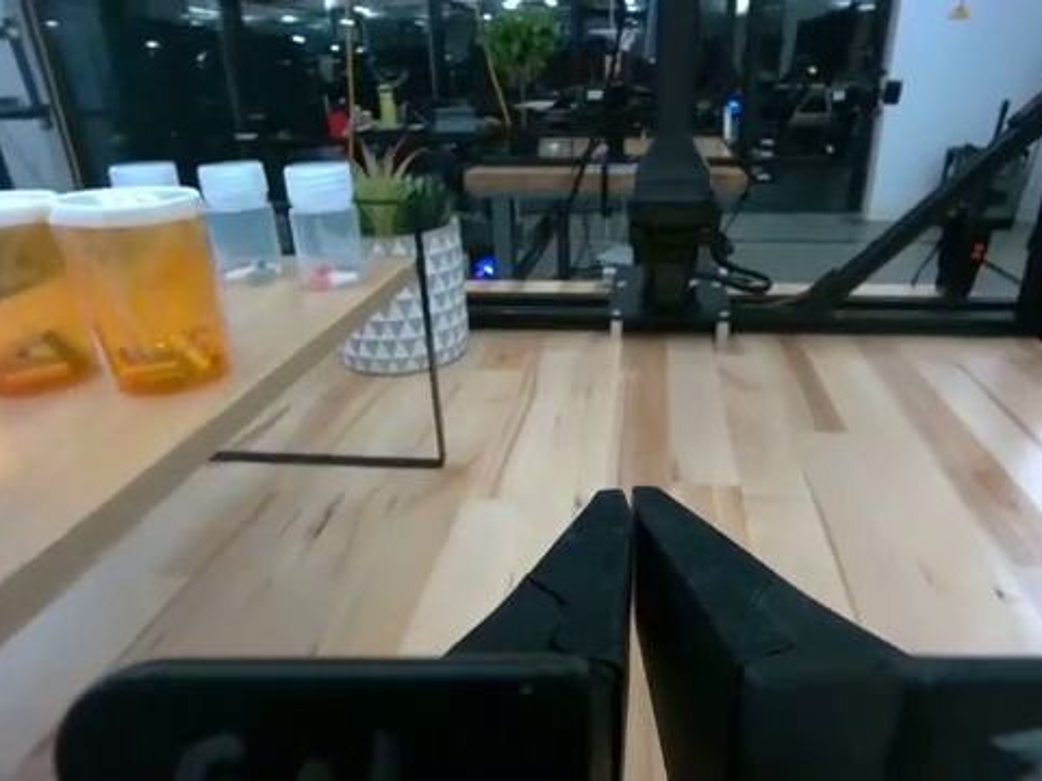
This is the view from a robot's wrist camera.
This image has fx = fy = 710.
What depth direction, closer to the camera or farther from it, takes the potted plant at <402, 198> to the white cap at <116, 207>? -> Closer
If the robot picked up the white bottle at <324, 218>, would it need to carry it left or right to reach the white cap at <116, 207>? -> Left
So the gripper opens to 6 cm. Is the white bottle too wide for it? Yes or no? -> No
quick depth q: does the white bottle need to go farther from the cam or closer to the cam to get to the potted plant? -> Farther
